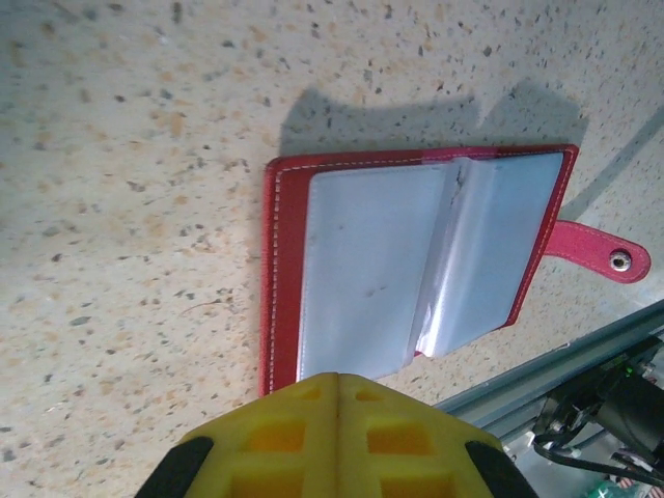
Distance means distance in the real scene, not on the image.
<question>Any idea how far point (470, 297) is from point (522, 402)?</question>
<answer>Roughly 0.191 metres.</answer>
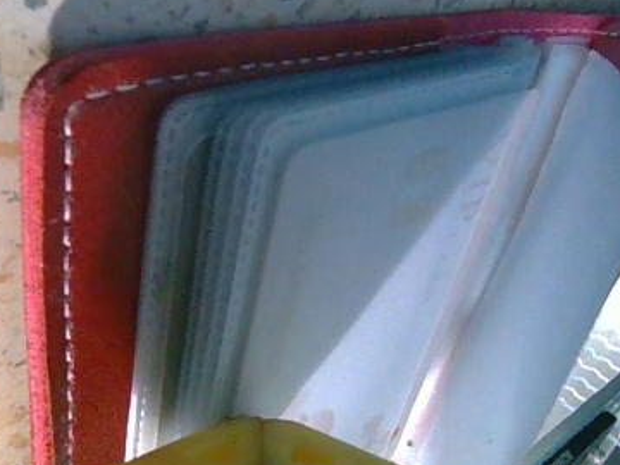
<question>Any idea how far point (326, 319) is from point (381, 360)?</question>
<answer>Roughly 0.026 metres.</answer>
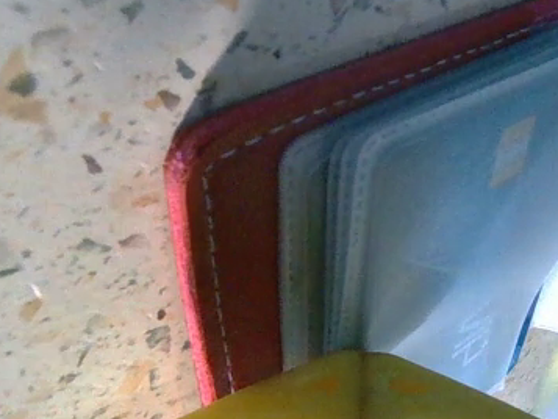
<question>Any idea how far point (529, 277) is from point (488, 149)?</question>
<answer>Roughly 0.048 metres.</answer>
